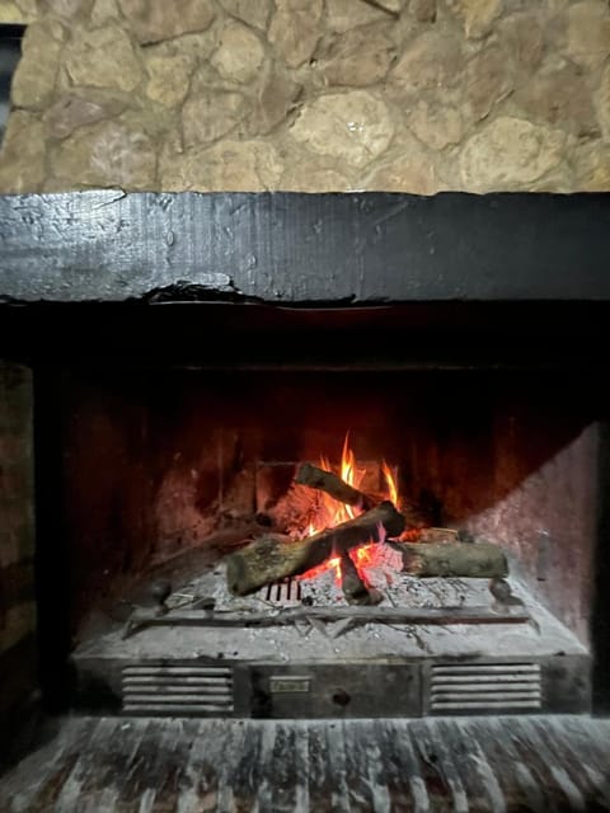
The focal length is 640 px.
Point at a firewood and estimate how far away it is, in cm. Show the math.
Position in the image: (305, 550)
Endpoints: (226, 578), (402, 516)
Apparent span = sqrt((402 - 226)**2 + (578 - 516)**2) = 187 px
Real span ~ 27.9 cm
Distance from the camera = focal length * real span / apparent span = 640 * 27.9 / 187 = 95.5 cm
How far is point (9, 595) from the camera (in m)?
0.734
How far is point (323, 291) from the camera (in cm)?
58.5
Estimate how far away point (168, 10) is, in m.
0.671
